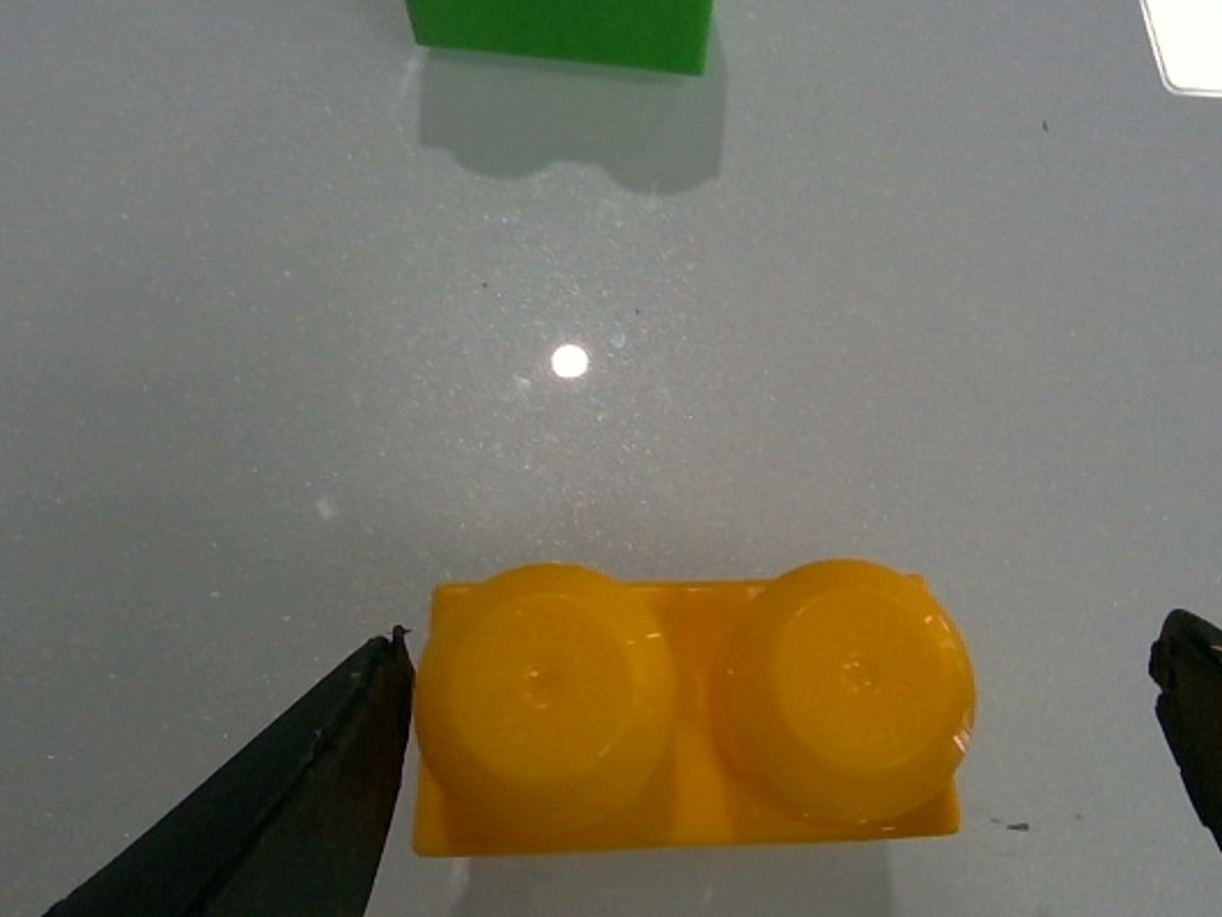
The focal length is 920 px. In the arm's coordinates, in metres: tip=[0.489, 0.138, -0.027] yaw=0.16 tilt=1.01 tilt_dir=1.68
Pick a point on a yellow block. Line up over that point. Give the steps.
Yellow block: pixel (687, 704)
Where the gripper would land: (755, 622)
Offset right in the picture ≈ -0.007 m
Offset up in the picture ≈ -0.008 m
Picture right, in the arm's axes = (cos(yaw), sin(yaw)) = (cos(0.16), sin(0.16)) = (0.987, 0.159)
Picture up, in the arm's axes = (-sin(yaw), cos(yaw)) = (-0.159, 0.987)
Move = offset right × picture right + offset up × picture up = -0.007 × (0.987, 0.159) + (-0.008) × (-0.159, 0.987) = (-0.006, -0.009) m
Goal = tip + move = (0.489, 0.138) + (-0.006, -0.009) = (0.483, 0.129) m
Length of the move = √((-0.006)² + (-0.009)²) = 0.011 m
Already lined up (within 0.02 m)? 0.011 < 0.02, so yes
